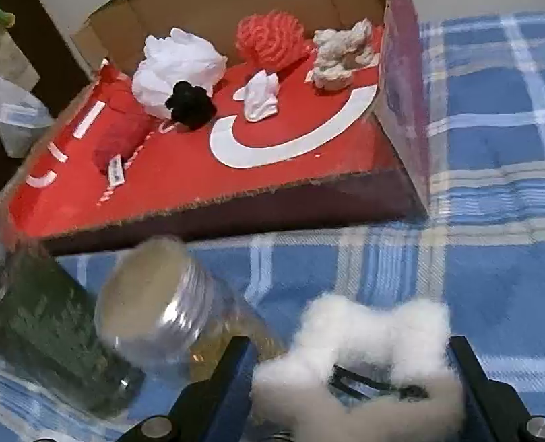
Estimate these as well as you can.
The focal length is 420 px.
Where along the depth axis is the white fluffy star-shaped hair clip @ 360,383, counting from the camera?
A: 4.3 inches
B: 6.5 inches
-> A
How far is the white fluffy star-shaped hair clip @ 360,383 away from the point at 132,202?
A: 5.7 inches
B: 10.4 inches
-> B
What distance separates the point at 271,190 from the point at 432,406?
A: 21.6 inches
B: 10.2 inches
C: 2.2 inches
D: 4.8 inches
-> D
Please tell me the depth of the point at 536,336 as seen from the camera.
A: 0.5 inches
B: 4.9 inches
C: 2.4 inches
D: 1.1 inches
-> B
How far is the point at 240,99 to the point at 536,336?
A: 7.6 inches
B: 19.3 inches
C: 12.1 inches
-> C
